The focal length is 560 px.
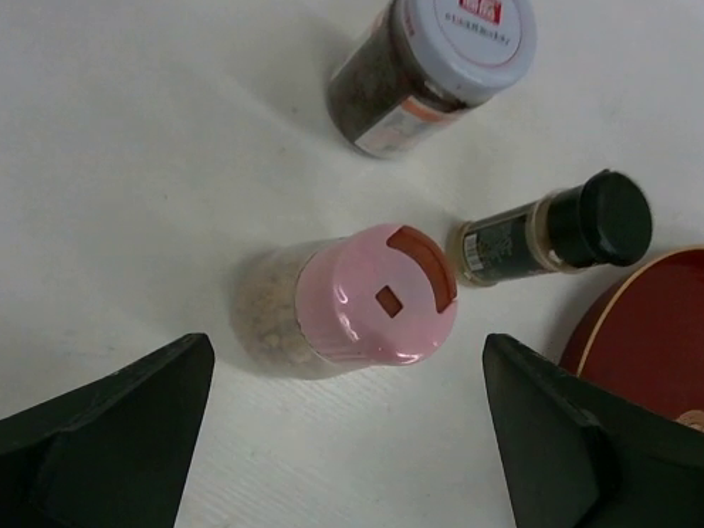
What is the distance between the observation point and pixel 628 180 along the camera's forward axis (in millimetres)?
234

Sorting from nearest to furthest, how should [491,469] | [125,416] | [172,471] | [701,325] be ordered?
1. [125,416]
2. [172,471]
3. [491,469]
4. [701,325]

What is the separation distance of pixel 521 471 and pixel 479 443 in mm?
208

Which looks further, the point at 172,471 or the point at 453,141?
the point at 453,141

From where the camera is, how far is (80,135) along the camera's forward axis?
245mm

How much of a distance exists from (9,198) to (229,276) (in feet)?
0.31

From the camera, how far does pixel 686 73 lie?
1.424 ft

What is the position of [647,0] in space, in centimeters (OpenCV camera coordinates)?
(22.8, -20.3, 42.6)

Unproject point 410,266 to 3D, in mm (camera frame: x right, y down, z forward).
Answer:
(19, 1, 181)

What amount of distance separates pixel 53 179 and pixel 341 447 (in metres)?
0.18

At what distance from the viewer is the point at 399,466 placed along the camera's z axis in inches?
11.22

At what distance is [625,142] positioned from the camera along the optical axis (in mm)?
393

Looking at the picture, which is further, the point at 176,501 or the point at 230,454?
the point at 230,454

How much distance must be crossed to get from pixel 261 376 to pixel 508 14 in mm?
194

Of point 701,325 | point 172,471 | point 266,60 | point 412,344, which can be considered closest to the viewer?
point 172,471

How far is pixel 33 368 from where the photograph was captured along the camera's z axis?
224 millimetres

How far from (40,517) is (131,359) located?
175mm

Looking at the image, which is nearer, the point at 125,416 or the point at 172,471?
the point at 125,416

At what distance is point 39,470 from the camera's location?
73 millimetres

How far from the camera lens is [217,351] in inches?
10.07

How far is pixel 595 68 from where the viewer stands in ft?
1.28

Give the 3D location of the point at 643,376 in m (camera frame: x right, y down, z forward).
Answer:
(0.196, 0.076, 0.363)

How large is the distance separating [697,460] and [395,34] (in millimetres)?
204
